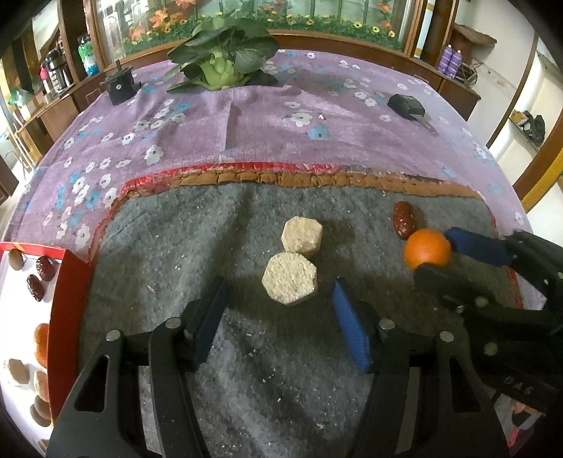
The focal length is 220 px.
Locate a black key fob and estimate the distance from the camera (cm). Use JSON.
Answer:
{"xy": [406, 105], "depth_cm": 24.0}

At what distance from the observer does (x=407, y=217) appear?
137 millimetres

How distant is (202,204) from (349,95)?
27.9 cm

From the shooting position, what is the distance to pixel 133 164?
0.588 feet

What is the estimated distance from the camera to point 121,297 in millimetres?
111

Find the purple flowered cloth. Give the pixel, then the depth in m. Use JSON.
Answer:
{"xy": [281, 134], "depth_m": 0.198}

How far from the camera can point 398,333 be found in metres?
0.068

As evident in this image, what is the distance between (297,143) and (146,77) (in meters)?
0.440

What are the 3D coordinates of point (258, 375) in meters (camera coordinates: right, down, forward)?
(-0.011, 0.077, 0.096)

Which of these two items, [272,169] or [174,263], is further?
[272,169]

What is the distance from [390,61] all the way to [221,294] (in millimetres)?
1442

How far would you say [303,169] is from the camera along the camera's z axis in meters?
0.163

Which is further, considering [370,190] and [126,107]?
[126,107]

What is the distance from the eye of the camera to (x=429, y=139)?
0.230m

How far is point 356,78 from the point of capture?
12.79 inches

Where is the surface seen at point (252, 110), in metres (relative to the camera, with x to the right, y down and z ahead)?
(-0.031, -0.139, 0.224)

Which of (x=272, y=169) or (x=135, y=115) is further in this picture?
(x=135, y=115)

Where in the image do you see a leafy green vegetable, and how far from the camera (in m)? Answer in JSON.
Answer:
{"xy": [221, 59], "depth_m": 0.214}

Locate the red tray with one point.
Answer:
(67, 299)

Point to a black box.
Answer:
[117, 84]

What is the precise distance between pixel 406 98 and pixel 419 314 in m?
0.301

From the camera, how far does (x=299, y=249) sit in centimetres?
12.2
